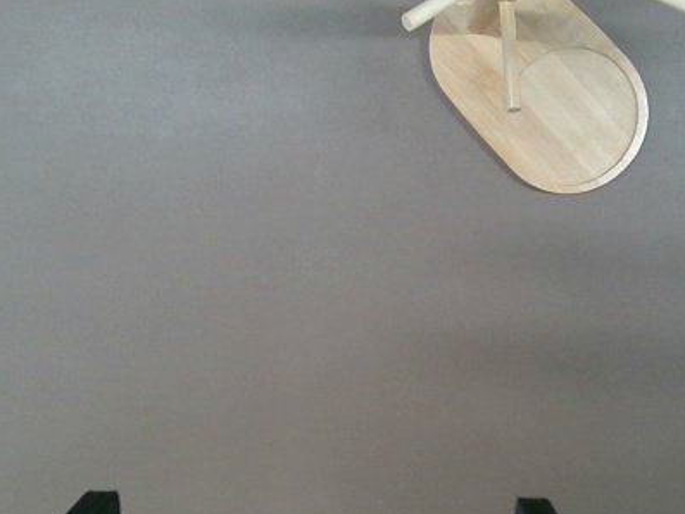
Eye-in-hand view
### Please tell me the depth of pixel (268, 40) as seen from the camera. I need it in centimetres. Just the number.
60.4

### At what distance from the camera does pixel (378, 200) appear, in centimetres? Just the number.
62.1

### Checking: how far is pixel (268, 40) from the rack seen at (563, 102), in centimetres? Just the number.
26.7

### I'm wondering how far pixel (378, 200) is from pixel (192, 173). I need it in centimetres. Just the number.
17.4

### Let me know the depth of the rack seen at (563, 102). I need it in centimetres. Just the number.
58.8

